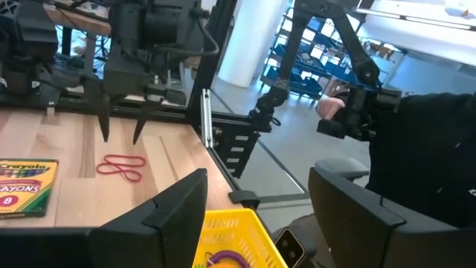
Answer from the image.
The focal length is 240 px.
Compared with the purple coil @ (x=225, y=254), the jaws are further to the right in the image.
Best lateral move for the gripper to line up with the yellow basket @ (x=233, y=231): left.
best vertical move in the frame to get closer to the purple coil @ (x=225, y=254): down
